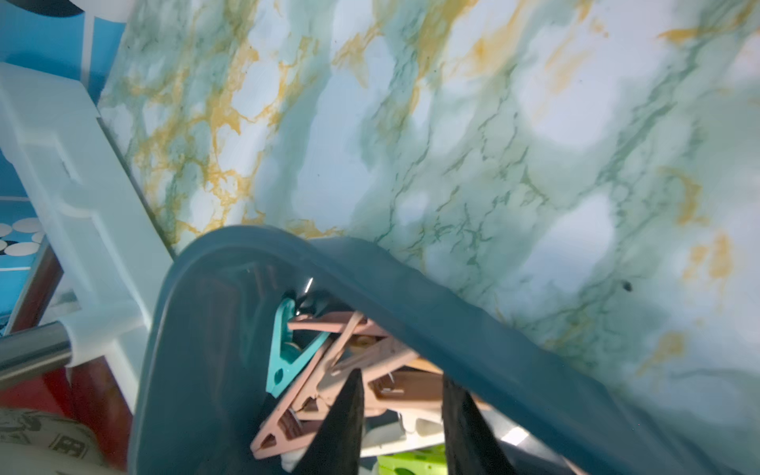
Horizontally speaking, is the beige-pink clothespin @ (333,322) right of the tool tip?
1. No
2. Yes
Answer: 1.
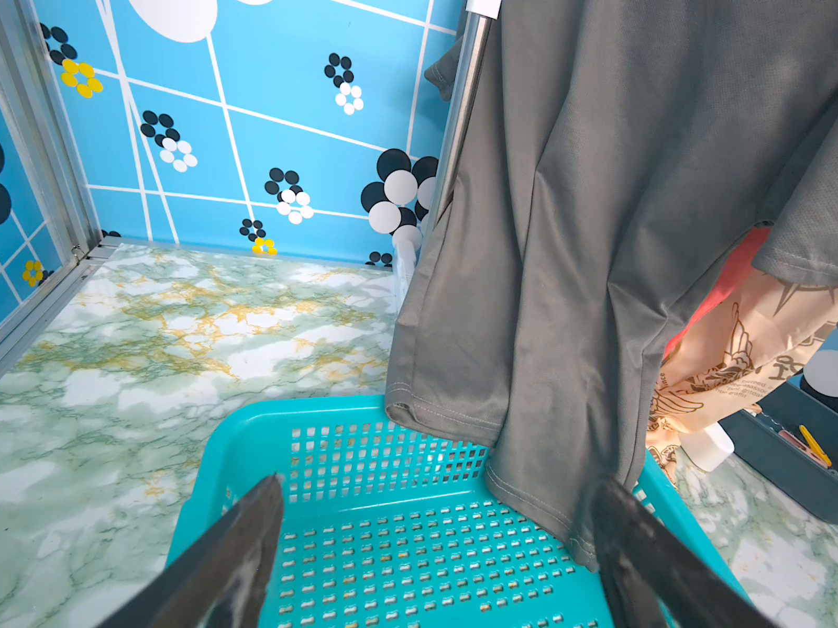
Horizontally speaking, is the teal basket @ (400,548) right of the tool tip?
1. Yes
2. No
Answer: 2.
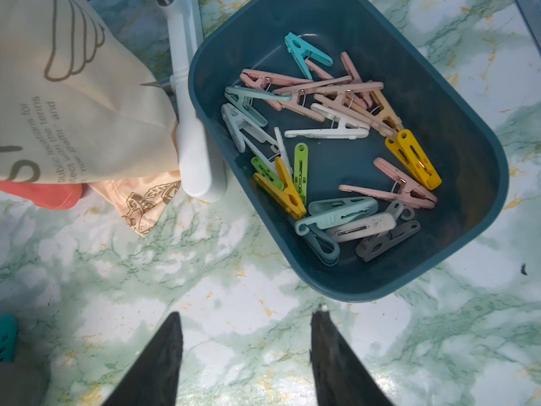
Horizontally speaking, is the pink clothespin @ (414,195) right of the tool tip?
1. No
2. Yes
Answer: 2.
